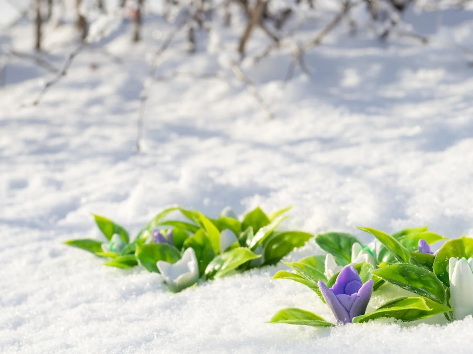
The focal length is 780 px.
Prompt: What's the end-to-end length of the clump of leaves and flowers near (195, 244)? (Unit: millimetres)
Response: 218 mm

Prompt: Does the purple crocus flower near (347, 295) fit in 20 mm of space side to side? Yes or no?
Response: No

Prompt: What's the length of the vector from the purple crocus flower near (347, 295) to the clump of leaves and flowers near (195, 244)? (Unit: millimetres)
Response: 206 mm

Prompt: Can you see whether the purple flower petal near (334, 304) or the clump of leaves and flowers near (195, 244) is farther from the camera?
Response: The clump of leaves and flowers

